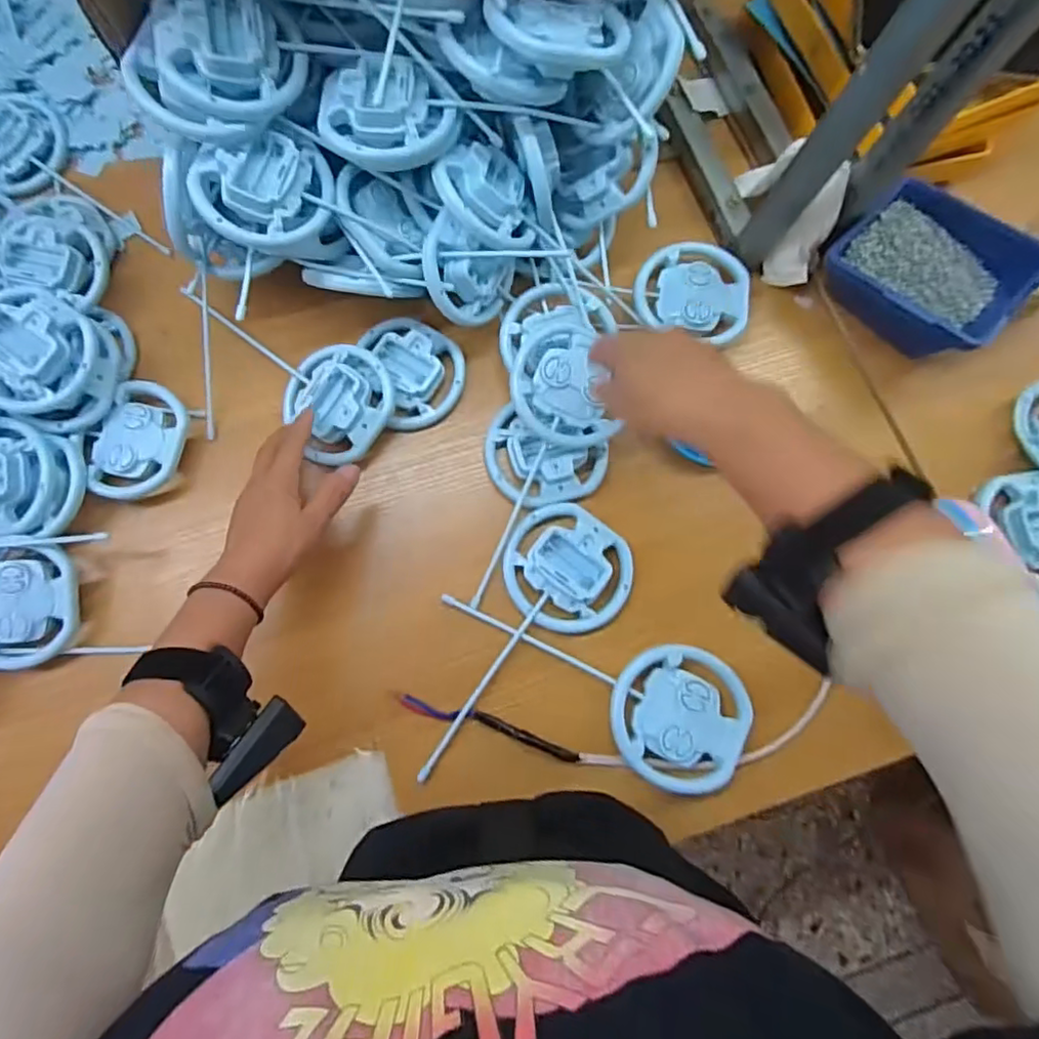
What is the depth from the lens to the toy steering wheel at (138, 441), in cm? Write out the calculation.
Edge pixels: (137, 379), (137, 501)
Actual span across the view ≈ 10.7 cm
Span in pixels = 501 - 379 = 122 px
Focal length ≈ 620 px
Depth = focal length × actual span / span in pixels = 620 × 10.7 / 122 = 54.4 cm
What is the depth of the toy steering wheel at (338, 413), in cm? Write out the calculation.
Edge pixels: (338, 344), (338, 467)
Actual span across the view ≈ 10.6 cm
Span in pixels = 467 - 344 = 123 px
Depth = focal length × actual span / span in pixels = 620 × 10.6 / 123 = 53.4 cm
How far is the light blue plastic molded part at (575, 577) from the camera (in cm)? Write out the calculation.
Edge pixels: (501, 569), (633, 569)
Actual span across the view ≈ 10.8 cm
Span in pixels = 633 - 501 = 132 px
Depth = focal length × actual span / span in pixels = 620 × 10.8 / 132 = 50.7 cm
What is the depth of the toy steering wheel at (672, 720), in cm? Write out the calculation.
Edge pixels: (681, 644), (681, 796)
Actual span across the view ≈ 11.7 cm
Span in pixels = 796 - 644 = 152 px
Depth = focal length × actual span / span in pixels = 620 × 11.7 / 152 = 47.7 cm
